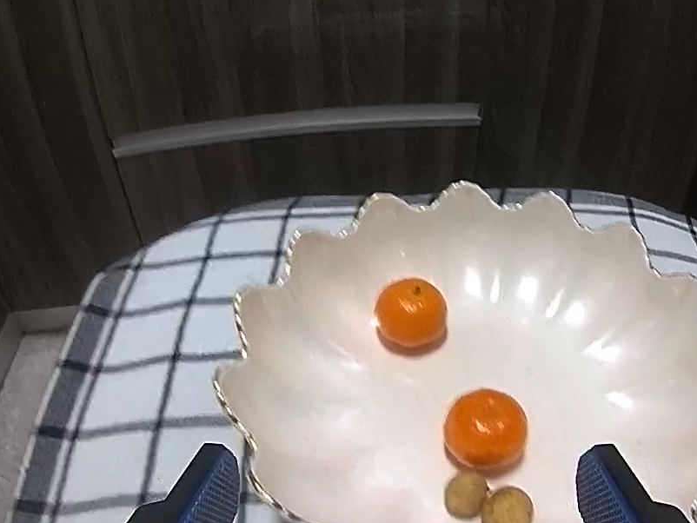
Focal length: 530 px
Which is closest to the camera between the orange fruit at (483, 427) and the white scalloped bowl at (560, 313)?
orange fruit
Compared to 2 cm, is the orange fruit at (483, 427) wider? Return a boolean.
true
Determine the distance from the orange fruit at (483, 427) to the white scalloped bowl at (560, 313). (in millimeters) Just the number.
130
